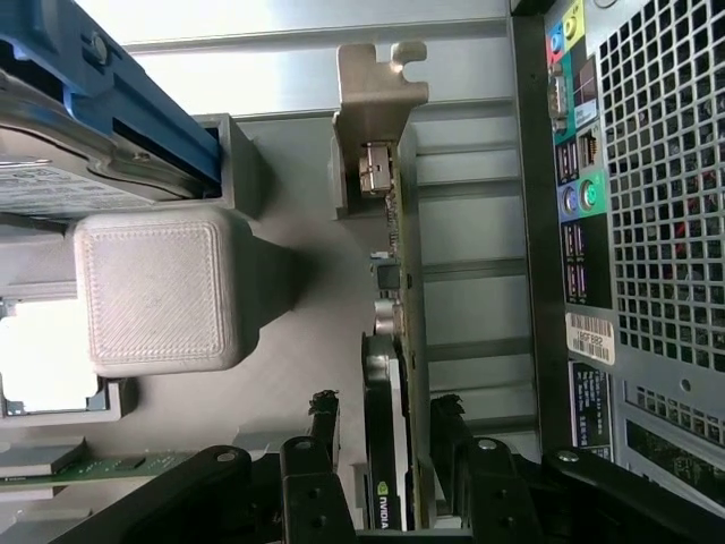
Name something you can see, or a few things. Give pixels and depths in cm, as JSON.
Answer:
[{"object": "gpu", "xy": [404, 285], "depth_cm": 13.7}]

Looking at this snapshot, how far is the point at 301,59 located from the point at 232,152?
7.4 cm

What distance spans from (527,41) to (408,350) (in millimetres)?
157

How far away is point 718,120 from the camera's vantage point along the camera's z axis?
0.115 m

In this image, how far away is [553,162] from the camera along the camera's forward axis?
202mm

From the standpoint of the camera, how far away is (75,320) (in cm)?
19.7

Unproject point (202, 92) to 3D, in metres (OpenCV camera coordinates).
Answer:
(-0.078, -0.091, 0.217)

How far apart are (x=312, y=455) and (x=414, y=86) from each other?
0.274 feet

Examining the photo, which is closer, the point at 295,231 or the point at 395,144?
the point at 395,144

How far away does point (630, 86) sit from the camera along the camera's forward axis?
0.151 meters

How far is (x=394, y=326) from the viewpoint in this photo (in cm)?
14.3

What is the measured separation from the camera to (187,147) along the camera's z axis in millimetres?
144

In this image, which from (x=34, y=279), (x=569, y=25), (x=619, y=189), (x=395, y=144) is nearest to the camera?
(x=395, y=144)

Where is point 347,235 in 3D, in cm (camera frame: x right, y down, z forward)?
(-0.7, -2.1, 21.7)

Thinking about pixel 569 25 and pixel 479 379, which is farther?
pixel 479 379

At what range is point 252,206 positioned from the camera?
199 mm

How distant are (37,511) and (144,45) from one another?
9.12 inches

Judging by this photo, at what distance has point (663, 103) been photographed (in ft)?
0.439
